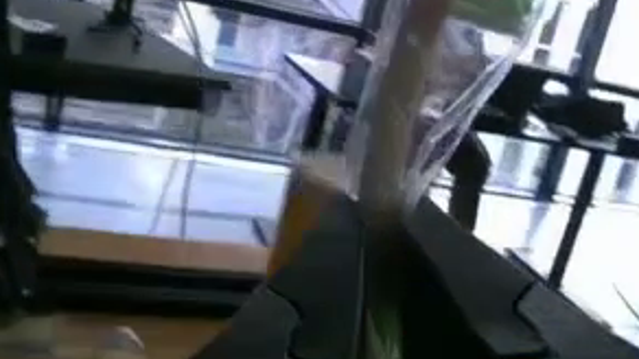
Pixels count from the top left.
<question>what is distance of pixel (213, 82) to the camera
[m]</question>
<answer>Somewhere near 1.162 meters.</answer>
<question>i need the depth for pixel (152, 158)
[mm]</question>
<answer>I'd estimate 3503 millimeters.</answer>
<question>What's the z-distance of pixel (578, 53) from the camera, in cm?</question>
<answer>Roughly 428.9 centimeters from the viewpoint.</answer>
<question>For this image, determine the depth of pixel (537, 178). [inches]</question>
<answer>170.4 inches, roughly.</answer>
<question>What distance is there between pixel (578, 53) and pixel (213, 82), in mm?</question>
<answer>That's roughly 3643 millimeters.</answer>
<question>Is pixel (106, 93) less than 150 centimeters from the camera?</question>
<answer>Yes</answer>
